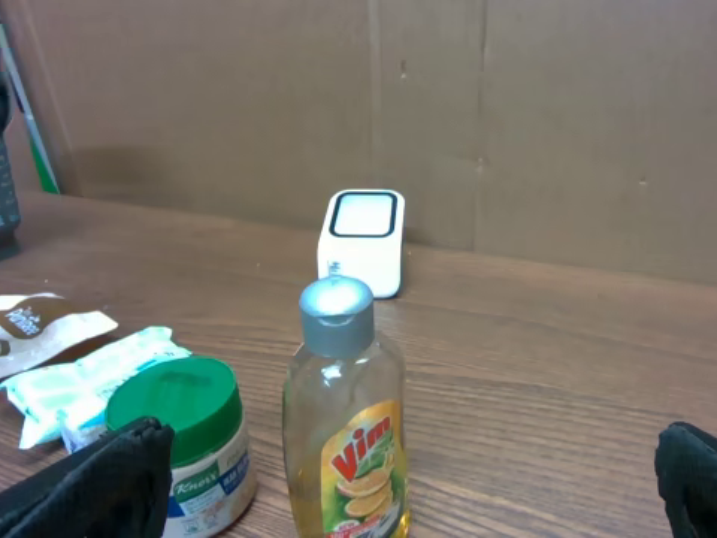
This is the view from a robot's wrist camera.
Measured along the approach axis, the fingertips are short of the jar by 5 inches.
To reach the bottle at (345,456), the hand has to go left.
The lateral offset of the jar from the gripper fingertips is 5 inches left.
In the gripper frame, the vertical correction needed to align with the bottle is 4 inches down.
In the gripper's forward direction, the gap from the tips to the bottle measures 3 inches.
